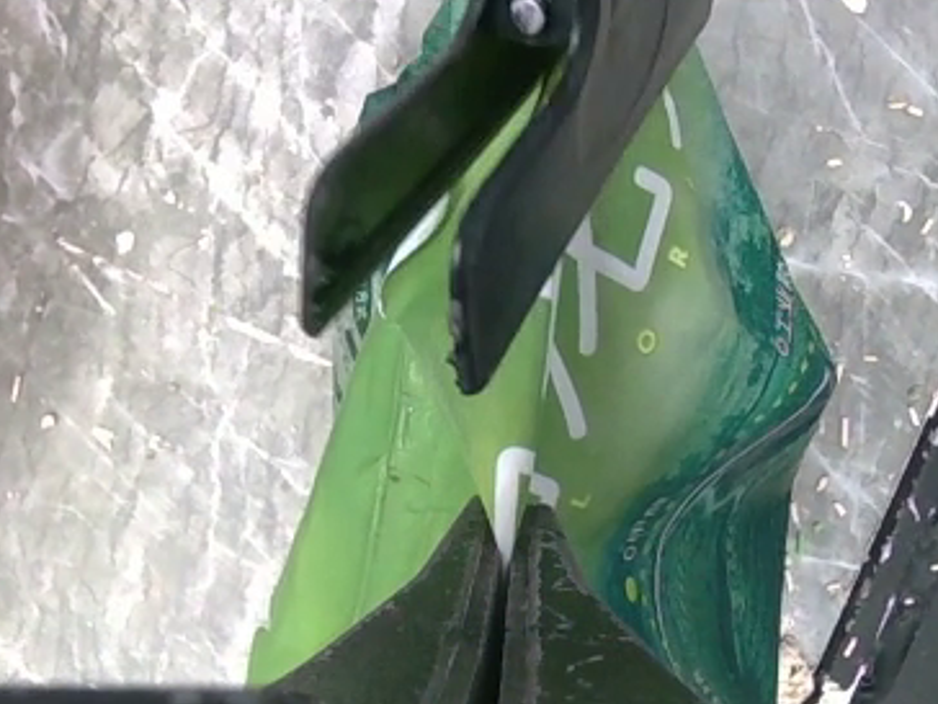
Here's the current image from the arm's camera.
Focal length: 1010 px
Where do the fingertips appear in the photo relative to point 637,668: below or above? above
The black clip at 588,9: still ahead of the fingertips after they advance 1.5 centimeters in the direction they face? yep
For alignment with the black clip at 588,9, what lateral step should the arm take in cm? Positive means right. 0.9
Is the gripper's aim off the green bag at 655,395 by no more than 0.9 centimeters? nope
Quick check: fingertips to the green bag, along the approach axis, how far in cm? 2.5
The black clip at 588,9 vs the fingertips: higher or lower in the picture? higher
